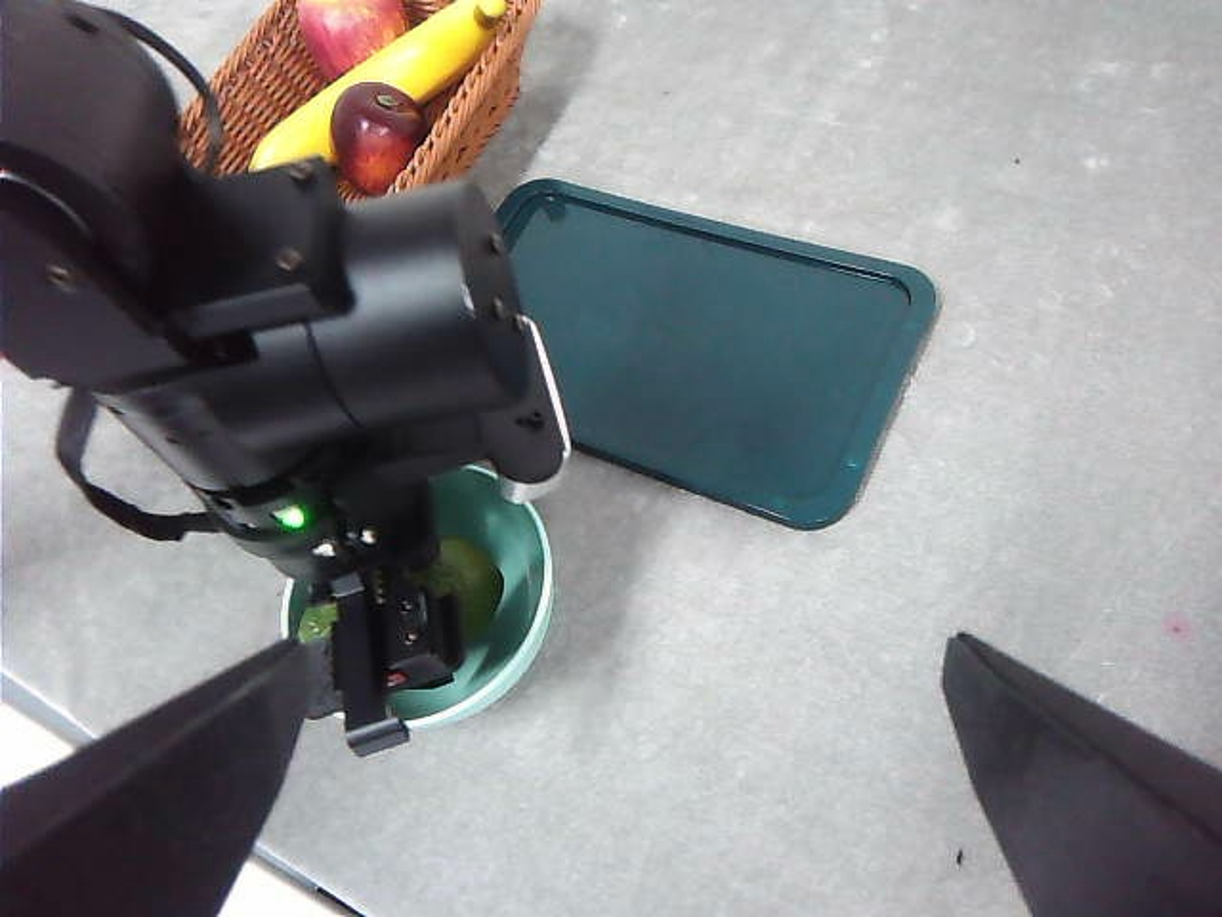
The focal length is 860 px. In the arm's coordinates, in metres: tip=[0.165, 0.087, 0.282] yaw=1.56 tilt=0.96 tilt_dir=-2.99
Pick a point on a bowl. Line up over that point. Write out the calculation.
Bowl: pixel (526, 612)
Where the gripper would land: (770, 887)
Offset right in the image ≈ -0.096 m
Offset up in the image ≈ 0.107 m
Image right, in the arm's axes = (cos(yaw), sin(yaw)) = (cos(1.56), sin(1.56)) = (0.011, 1.000)
Image up, in the arm's axes = (-sin(yaw), cos(yaw)) = (-1.000, 0.011)
Move = offset right × image right + offset up × image up = -0.096 × (0.011, 1.000) + 0.107 × (-1.000, 0.011) = (-0.108, -0.095) m
New position = tip + move = (0.165, 0.087) + (-0.108, -0.095) = (0.057, -0.008) m
Length of the move = √((-0.108)² + (-0.095)²) = 0.144 m
Lined up before moving (within 0.02 m)? 0.144 ≥ 0.02, so no
